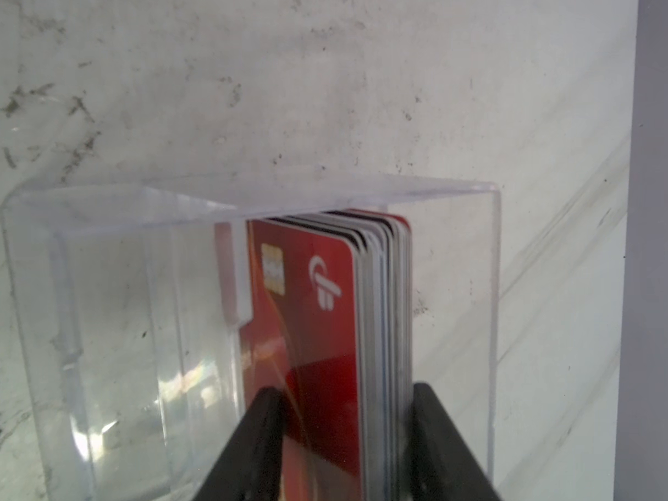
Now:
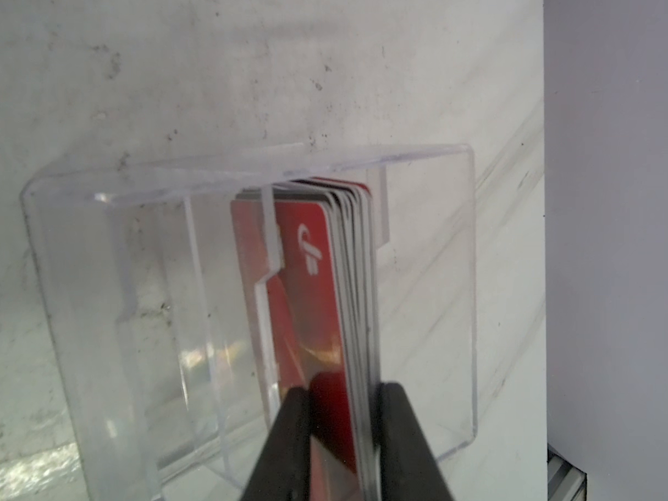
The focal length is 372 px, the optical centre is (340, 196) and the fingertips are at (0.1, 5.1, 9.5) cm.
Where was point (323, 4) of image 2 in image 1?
[418, 37]
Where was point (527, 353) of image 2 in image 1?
[597, 403]
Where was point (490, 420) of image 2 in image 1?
[551, 472]
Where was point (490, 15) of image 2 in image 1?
[580, 47]
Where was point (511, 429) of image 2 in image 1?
[574, 482]
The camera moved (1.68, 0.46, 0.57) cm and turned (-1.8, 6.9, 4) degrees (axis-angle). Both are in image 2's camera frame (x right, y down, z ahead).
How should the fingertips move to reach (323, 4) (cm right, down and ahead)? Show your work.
In image 1: (418, 37)
Lens distortion: small
Corrected for the turn = (418, 37) rotated by (1.8, -6.9, -4) degrees = (361, 22)
Disparity in x = 361 - 323 = 38 px
Pixels from centre = 361 - 340 = 21 px
Depth = (focal length · move right - pixels from centre · move ahead) / disparity = (372 · 1.68 - 21 · 0.57) / 38 = (624.96 - 11.97) / 38 = 612.99 / 38 = 16.1 cm
Right of the camera ≈ -0.7 cm
Down from the camera ≈ -7.8 cm
Offset = (right, down, depth) - fingertips = (-0.7, -7.8, 16.1) - (0.1, 5.1, 9.5) = (-0.8, -12.9, 6.6) cm
Between the fingers? no
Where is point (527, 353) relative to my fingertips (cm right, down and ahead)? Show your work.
In image 1: (597, 403)
Lens distortion: small
Corrected for the turn = (597, 403) rotated by (1.8, -6.9, -4) degrees = (544, 359)
Disparity in x = 544 - 527 = 17 px
Pixels from centre = 544 - 340 = 204 px
Depth = (focal length · move right - pixels from centre · move ahead) / disparity = (372 · 1.68 - 204 · 0.57) / 17 = (624.96 - 116.28) / 17 = 508.68 / 17 = 29.9 cm
Right of the camera ≈ 15.1 cm
Down from the camera ≈ 11.9 cm
Offset = (right, down, depth) - fingertips = (15.1, 11.9, 29.9) - (0.1, 5.1, 9.5) = (15.0, 6.8, 20.4) cm
Between the fingers? no
